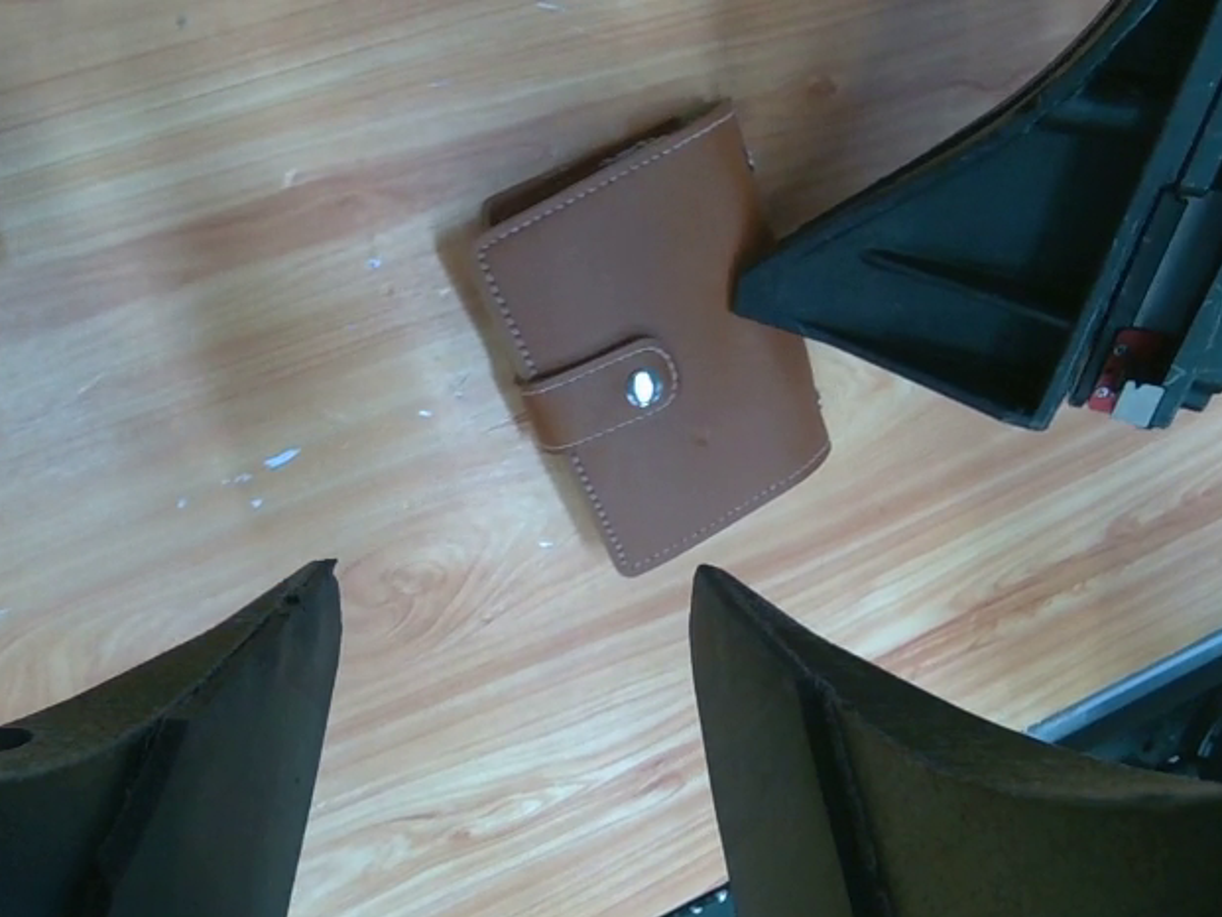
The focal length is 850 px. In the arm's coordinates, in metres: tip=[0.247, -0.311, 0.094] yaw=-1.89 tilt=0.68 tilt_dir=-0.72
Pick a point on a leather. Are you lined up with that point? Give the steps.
Leather: at (618, 244)
Where the gripper would land if lowered straight down: (415, 462)
Error right in the picture ~ 0.048 m
Error up in the picture ~ 0.057 m
Picture right, in the arm's axes = (cos(yaw), sin(yaw)) = (cos(-1.89), sin(-1.89)) = (-0.314, -0.949)
Picture up, in the arm's axes = (-sin(yaw), cos(yaw)) = (0.949, -0.314)
Move = error right * picture right + error up * picture up = 0.048 * (-0.314, -0.949) + 0.057 * (0.949, -0.314) = (0.039, -0.063) m
Target = tip + move = (0.247, -0.311) + (0.039, -0.063) = (0.286, -0.374) m
Distance to move = sqrt(0.039**2 + (-0.063)**2) = 0.074 m
Lined up (within 0.02 m)? 0.074 >= 0.02, so no
